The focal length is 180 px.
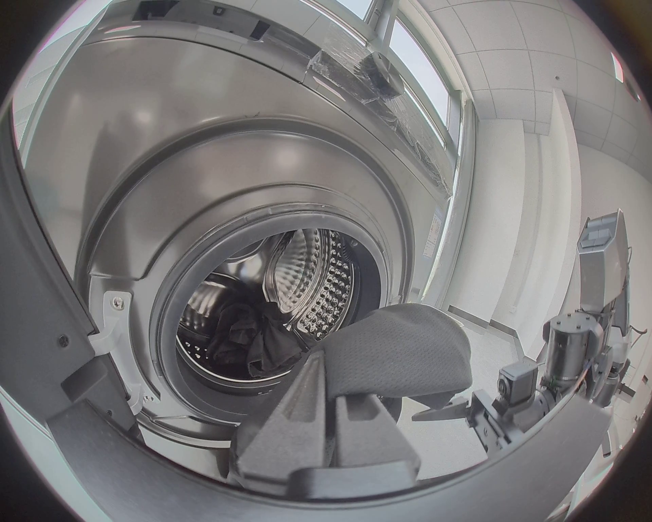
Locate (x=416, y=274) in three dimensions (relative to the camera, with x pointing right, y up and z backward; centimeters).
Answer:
(18.5, -2.7, -33.5)

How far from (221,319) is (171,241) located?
0.389m

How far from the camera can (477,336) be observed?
4.742 feet

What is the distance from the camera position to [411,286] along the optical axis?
339 mm

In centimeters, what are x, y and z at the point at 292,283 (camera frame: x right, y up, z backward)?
(-10.0, -7.0, -53.7)

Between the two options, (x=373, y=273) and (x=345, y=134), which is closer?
(x=345, y=134)

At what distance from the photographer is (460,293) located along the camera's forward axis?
1826mm

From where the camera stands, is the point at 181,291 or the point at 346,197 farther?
the point at 346,197

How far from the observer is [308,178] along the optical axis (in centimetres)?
15.1

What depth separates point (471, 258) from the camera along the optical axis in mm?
1731

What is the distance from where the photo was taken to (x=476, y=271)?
1.683 meters

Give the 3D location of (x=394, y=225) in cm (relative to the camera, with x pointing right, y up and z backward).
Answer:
(10.1, 5.2, -24.5)

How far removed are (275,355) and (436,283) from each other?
2081 millimetres

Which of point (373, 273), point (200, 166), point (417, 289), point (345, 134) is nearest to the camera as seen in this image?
point (200, 166)

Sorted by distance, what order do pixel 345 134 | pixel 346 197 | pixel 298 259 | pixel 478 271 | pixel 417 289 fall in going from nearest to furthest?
pixel 345 134 → pixel 346 197 → pixel 417 289 → pixel 298 259 → pixel 478 271

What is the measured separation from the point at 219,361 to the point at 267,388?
5.91 inches

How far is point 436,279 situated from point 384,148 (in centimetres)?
210.0

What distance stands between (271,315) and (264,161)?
0.330 meters

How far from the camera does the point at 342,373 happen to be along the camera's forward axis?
61 millimetres

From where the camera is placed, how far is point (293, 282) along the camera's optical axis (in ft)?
1.760

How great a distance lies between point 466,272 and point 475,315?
549 millimetres

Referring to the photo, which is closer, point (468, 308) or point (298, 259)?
point (298, 259)

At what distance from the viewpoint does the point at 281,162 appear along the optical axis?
0.131 metres
